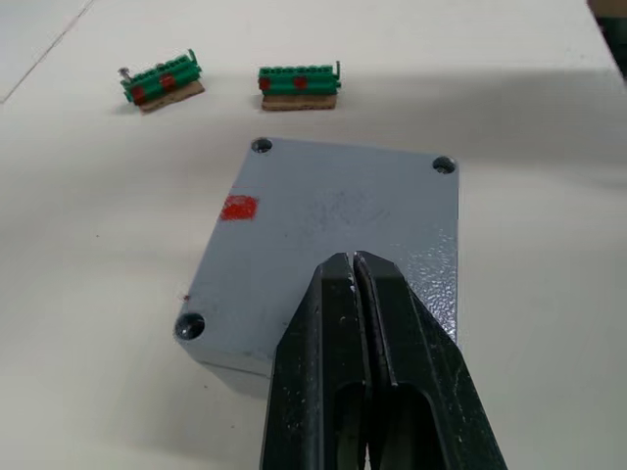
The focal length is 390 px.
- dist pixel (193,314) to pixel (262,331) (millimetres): 20
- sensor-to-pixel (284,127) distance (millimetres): 226
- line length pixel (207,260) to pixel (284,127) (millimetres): 137
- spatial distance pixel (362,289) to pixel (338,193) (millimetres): 39
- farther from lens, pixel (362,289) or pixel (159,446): pixel (159,446)
